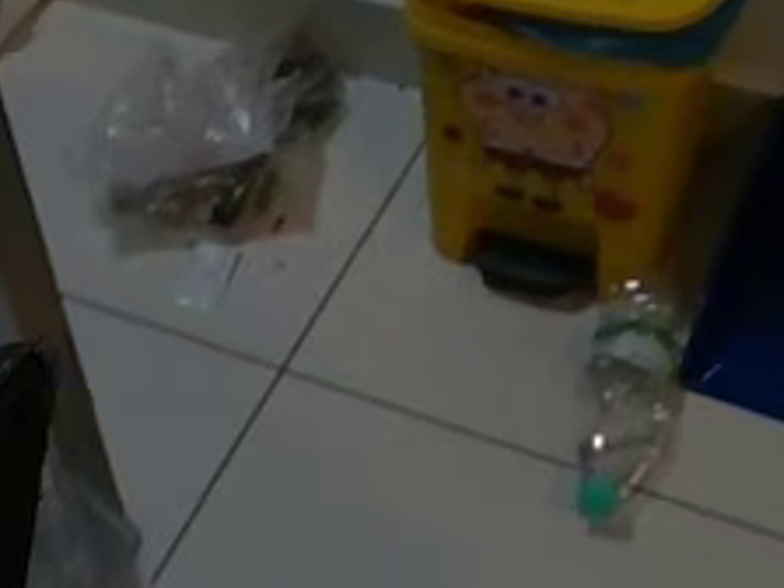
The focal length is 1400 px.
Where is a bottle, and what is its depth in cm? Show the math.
Position in the image: (635, 393)
Edge pixels: (593, 403), (677, 410)
Apparent size = sqrt((677 - 593)**2 + (410 - 403)**2) = 84 px
Real size ~ 6.3 cm
Depth = focal length * real size / apparent size = 1400 * 6.3 / 84 = 105.0 cm
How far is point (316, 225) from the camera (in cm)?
119.0
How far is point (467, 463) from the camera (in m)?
1.03
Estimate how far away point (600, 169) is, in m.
1.03
